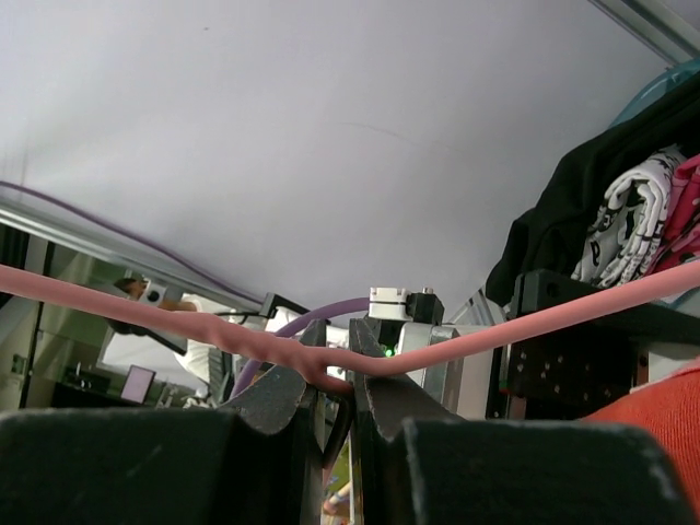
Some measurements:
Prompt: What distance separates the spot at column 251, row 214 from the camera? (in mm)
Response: 765 mm.

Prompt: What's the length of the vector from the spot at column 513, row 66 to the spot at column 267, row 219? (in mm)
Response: 459 mm.

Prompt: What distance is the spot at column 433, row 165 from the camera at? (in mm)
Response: 696 mm.

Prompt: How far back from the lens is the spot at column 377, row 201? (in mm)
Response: 741 mm.

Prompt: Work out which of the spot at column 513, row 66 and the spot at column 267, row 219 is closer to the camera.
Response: The spot at column 513, row 66.

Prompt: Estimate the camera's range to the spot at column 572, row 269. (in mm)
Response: 498 mm.

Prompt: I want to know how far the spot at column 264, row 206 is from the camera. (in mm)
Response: 753 mm.

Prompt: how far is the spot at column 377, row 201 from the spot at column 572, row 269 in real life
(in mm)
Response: 343 mm.

